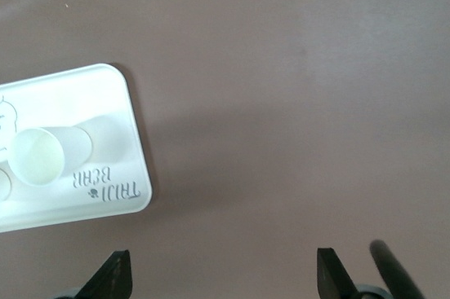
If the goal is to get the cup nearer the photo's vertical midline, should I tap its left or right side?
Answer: left
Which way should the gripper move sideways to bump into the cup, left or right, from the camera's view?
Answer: left
